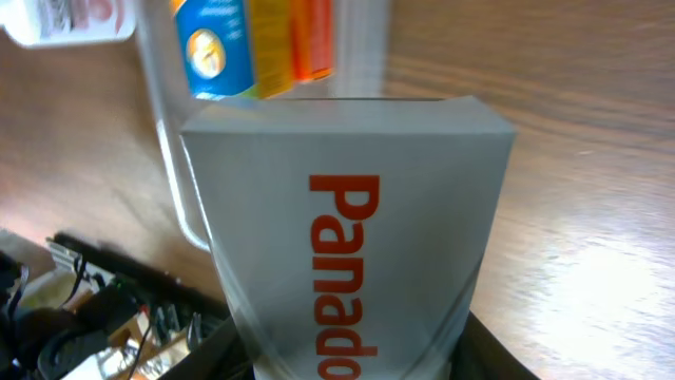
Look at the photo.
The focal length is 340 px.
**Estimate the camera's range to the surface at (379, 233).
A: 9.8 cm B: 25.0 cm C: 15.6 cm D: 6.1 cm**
D

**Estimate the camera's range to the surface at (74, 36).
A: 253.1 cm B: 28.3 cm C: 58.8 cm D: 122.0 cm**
B

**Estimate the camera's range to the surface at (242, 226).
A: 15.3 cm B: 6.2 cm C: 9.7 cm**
B

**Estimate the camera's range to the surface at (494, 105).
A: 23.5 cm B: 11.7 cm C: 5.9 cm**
A

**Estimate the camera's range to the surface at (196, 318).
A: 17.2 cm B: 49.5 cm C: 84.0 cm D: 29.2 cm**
B

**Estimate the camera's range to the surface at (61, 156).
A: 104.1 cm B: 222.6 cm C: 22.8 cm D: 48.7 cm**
D

